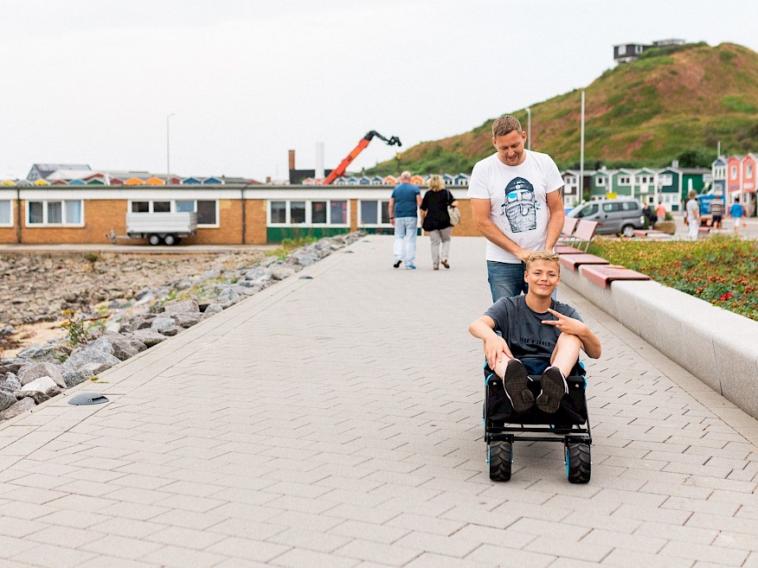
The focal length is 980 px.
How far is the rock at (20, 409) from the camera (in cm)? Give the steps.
Edge pixels: (1, 416), (34, 399)
True size ≈ 25.9 cm
Apparent size = √((34 - 1)² + (416 - 399)²) = 37 px
Distance from the camera = focal length · true size / apparent size = 980 · 25.9 / 37 = 686.0 cm
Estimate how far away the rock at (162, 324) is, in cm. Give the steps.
Edge pixels: (150, 327), (177, 327)
True size ≈ 31.1 cm
Apparent size = 177 - 150 = 27 px
Distance from the camera = focal length · true size / apparent size = 980 · 31.1 / 27 = 1128.8 cm
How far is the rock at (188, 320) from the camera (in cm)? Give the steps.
Edge pixels: (173, 318), (201, 314)
True size ≈ 34.0 cm
Apparent size = √((201 - 173)² + (318 - 314)²) = 28 px
Distance from the camera = focal length · true size / apparent size = 980 · 34.0 / 28 = 1190.0 cm
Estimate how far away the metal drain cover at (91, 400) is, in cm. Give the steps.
Edge pixels: (68, 402), (108, 399)
True size ≈ 28.5 cm
Apparent size = √((108 - 68)² + (402 - 399)²) = 40 px
Distance from the camera = focal length · true size / apparent size = 980 · 28.5 / 40 = 698.2 cm
